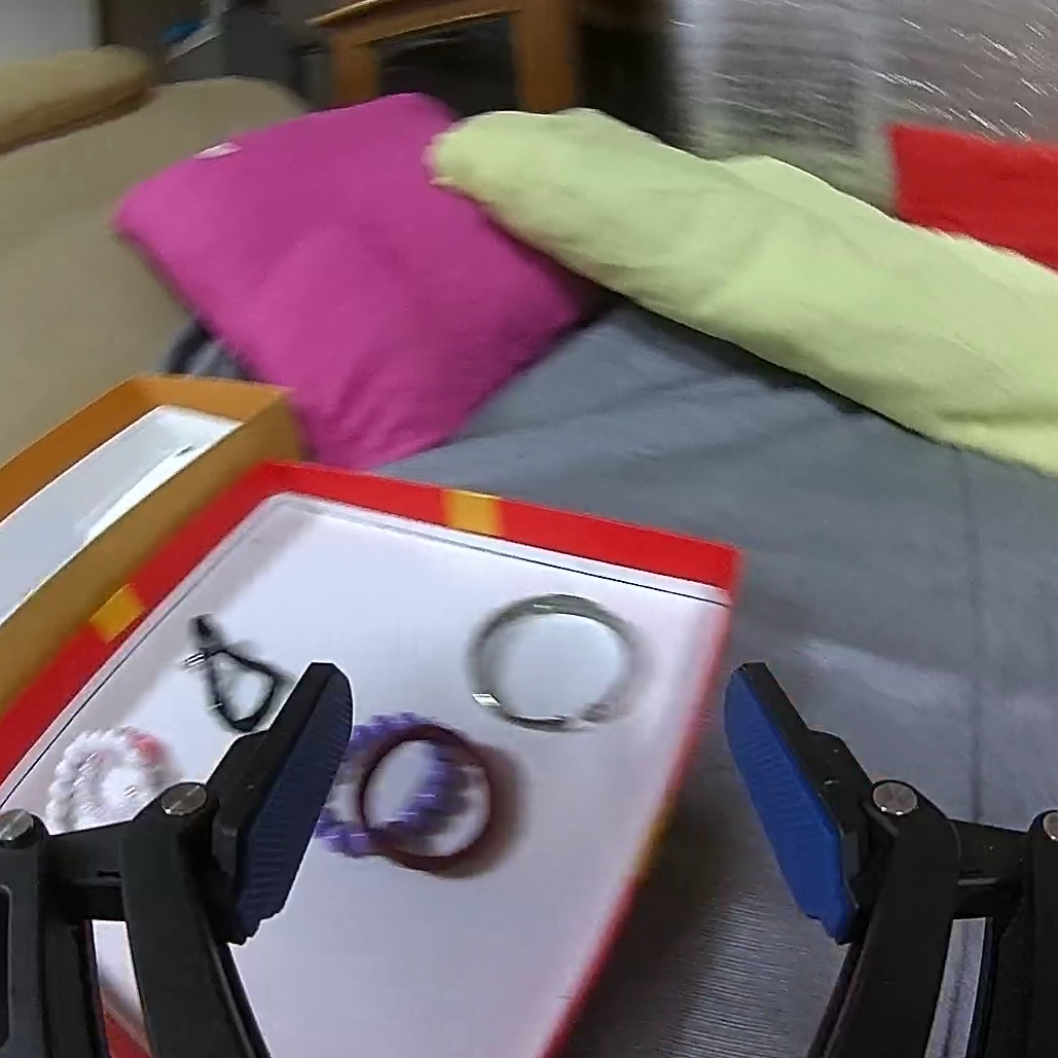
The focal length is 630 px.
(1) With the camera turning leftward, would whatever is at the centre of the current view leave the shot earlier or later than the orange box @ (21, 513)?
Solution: earlier
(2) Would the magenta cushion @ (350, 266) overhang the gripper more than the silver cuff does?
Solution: yes
